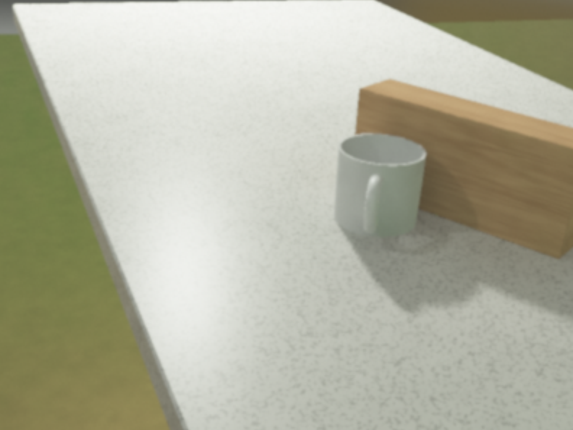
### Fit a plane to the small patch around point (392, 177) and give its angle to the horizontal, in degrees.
90

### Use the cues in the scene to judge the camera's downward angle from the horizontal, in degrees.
25

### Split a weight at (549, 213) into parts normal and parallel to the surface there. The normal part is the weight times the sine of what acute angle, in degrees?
0

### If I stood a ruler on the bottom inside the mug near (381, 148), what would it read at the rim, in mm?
59

